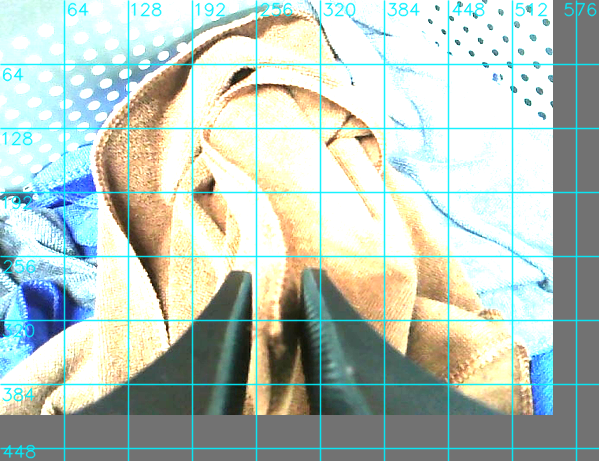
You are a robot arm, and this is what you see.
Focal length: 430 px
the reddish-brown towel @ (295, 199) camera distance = 17.3 cm
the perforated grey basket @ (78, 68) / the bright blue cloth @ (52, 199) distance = 8.3 cm
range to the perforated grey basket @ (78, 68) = 18.9 cm
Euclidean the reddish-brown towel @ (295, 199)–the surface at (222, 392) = 10.3 cm
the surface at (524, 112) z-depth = 23.7 cm
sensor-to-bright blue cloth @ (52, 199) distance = 23.6 cm
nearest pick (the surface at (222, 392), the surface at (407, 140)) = The surface at (222, 392)
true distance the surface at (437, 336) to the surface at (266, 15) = 16.5 cm
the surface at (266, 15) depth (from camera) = 21.2 cm
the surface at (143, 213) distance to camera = 21.0 cm
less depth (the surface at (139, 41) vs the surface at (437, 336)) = The surface at (437, 336)
